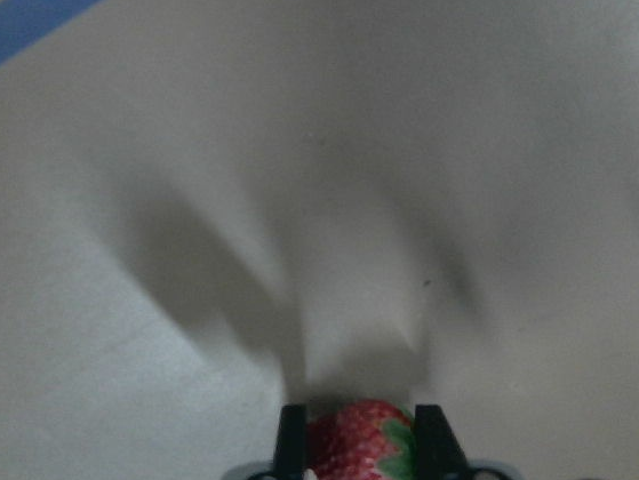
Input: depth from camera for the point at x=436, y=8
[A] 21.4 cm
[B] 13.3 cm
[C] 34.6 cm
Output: [B] 13.3 cm
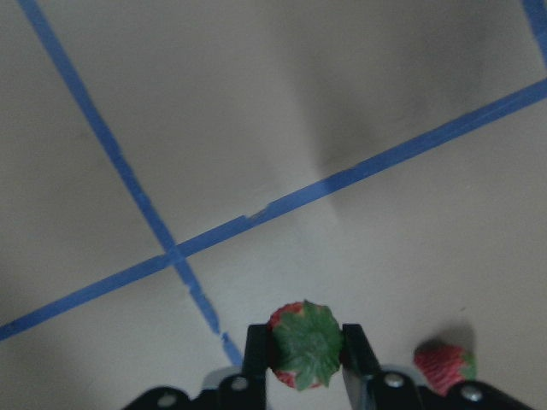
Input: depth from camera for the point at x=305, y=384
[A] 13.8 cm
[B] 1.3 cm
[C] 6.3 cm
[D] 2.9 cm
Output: [A] 13.8 cm
